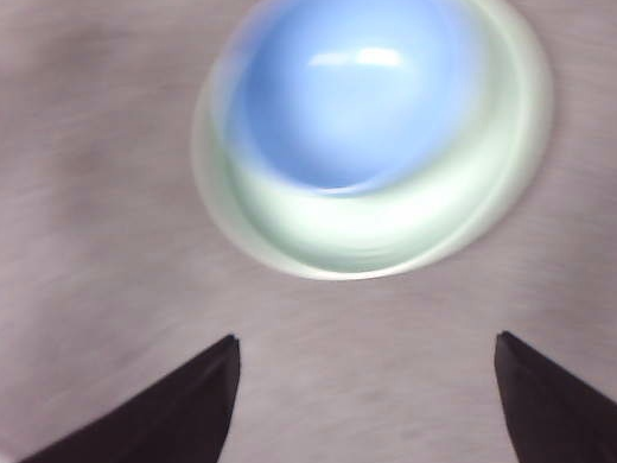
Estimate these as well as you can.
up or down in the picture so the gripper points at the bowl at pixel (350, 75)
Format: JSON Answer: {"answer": "up"}
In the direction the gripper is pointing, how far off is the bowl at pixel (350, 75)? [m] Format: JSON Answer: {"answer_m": 0.249}
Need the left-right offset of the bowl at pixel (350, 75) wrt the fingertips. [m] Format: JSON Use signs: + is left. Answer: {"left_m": 0.010}
